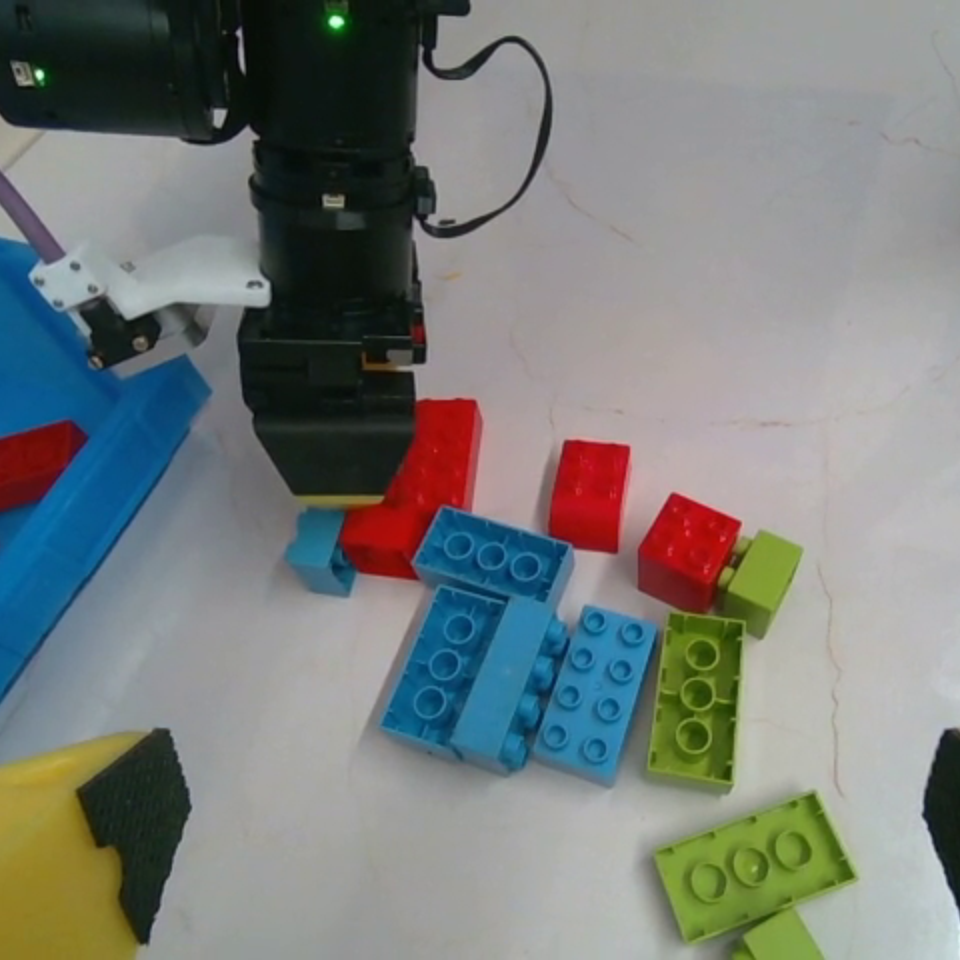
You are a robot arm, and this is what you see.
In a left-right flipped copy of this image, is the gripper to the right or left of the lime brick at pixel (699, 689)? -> right
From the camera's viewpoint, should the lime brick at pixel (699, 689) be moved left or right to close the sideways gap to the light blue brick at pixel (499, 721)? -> left
